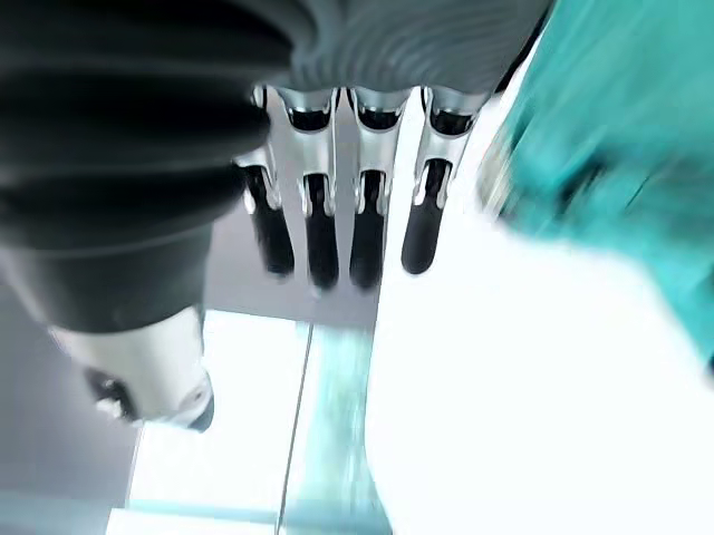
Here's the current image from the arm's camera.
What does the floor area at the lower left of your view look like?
Pale, shiny surface with thin dark lines

Give the depth of the spot at (614, 231) relative to the camera. Report lengths in inches. Format: JSON
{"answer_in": 7.7}

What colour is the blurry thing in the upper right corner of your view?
It is teal green.

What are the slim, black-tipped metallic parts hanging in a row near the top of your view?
Robot hand fingers

Can you tell me whether the spot at (611, 307) or the green cloth seen at (625, 146) is closer to the camera? Format: JSON
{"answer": "green cloth seen at (625, 146)"}

